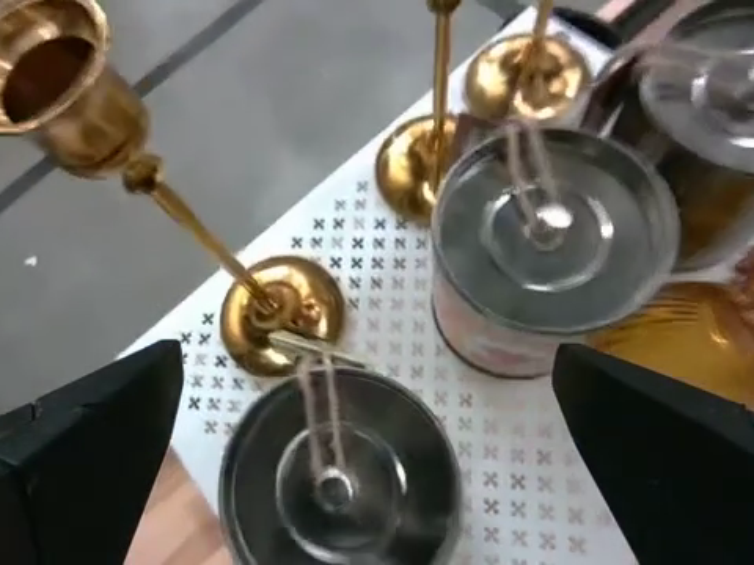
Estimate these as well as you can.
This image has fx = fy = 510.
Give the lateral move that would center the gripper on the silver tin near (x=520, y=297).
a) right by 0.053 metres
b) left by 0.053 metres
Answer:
a)
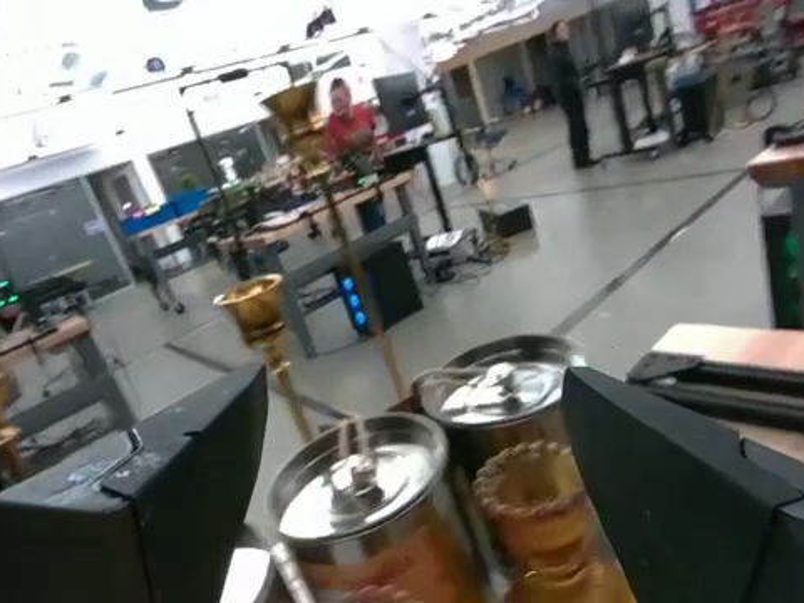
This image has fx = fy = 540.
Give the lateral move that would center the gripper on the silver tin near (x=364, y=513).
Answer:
left by 0.014 metres
